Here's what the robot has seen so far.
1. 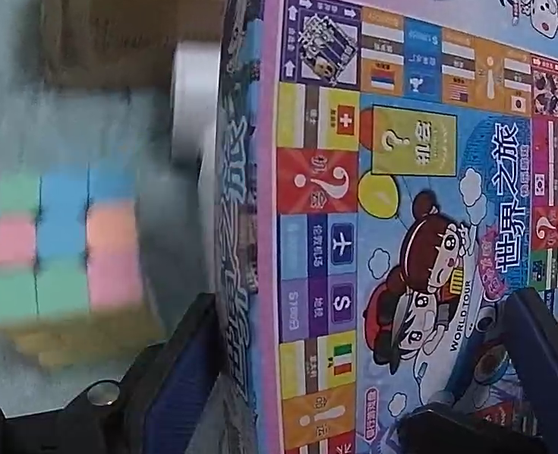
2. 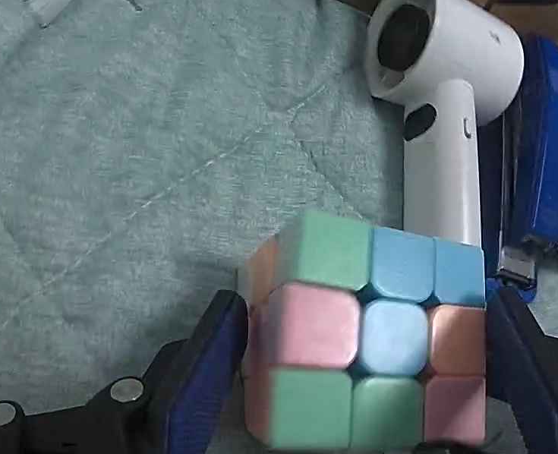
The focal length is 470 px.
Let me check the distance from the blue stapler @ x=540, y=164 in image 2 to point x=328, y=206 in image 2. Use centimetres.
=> 10.3
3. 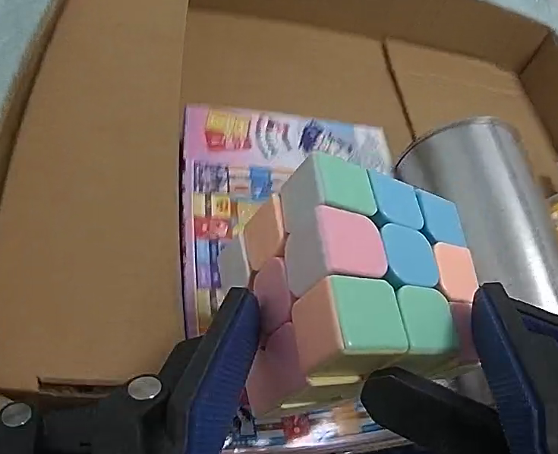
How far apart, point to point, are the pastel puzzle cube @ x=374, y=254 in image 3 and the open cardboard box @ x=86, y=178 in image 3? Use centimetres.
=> 13.7
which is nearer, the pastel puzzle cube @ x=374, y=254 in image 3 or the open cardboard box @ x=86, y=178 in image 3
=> pastel puzzle cube
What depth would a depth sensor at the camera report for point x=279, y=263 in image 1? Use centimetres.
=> 10.0
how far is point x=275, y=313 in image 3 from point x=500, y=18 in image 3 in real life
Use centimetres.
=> 43.3
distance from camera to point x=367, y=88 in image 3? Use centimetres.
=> 38.4
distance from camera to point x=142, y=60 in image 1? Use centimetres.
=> 26.6
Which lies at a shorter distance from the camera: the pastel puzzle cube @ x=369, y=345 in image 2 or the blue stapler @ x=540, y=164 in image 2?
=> pastel puzzle cube
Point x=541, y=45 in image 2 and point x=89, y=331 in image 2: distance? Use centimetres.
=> 25.0
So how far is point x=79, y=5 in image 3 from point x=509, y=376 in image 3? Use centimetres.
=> 29.1
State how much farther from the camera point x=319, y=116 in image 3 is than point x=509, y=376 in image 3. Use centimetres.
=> 26.1
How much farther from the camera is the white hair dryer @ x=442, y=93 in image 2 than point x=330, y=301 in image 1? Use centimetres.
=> 8.1
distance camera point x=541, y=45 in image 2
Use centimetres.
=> 20.8
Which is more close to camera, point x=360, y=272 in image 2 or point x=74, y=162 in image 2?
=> point x=360, y=272 in image 2
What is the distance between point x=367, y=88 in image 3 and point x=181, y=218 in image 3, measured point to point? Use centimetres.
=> 23.1
